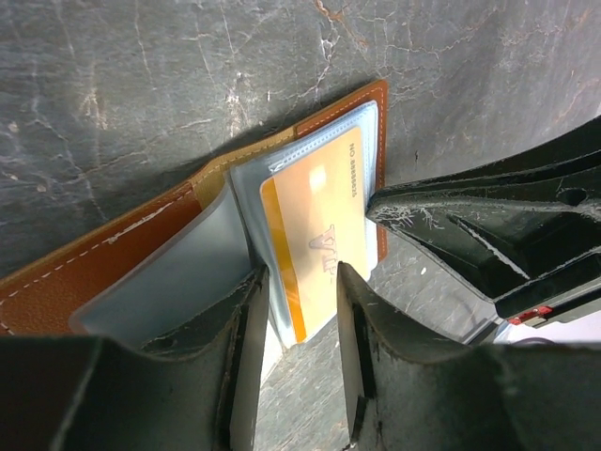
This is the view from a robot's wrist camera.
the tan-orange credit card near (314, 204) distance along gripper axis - 1.7 cm
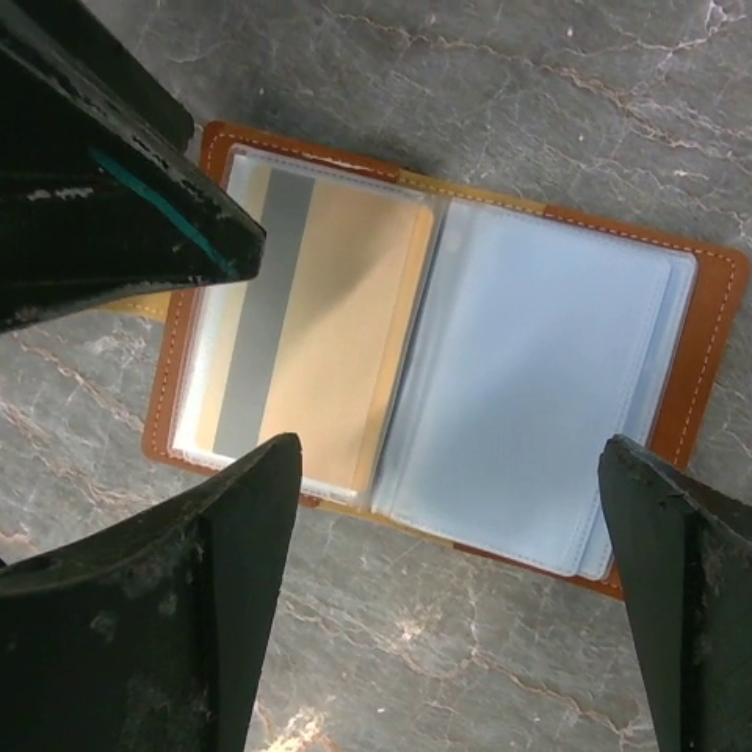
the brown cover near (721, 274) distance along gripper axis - 4.4 cm
